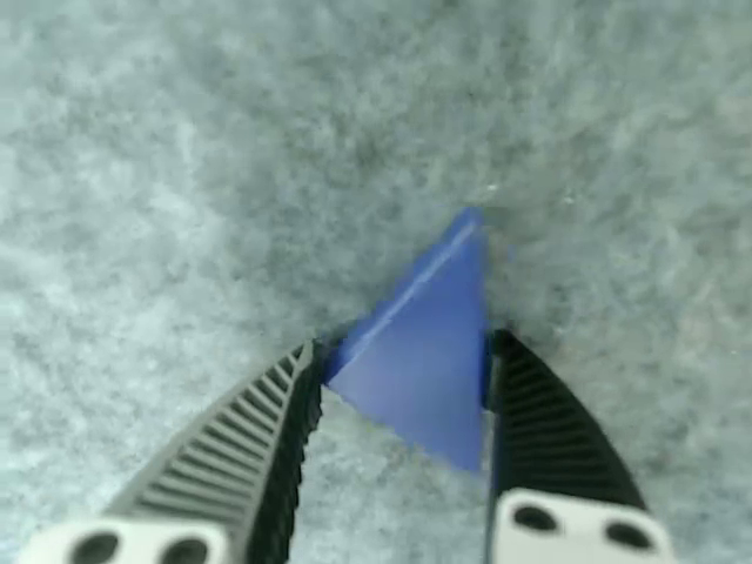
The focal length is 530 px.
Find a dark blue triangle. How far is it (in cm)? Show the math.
Location: (422, 364)
Endpoints: (347, 335), (484, 339)
Span in the image = sqrt((484 - 347)**2 + (339 - 335)**2) = 137 px
Physical span ~ 2.8 cm
Depth = focal length * physical span / span in the image = 530 * 2.8 / 137 = 10.8 cm
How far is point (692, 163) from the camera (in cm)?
10.1
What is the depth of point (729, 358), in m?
0.12
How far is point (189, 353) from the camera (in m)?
0.12
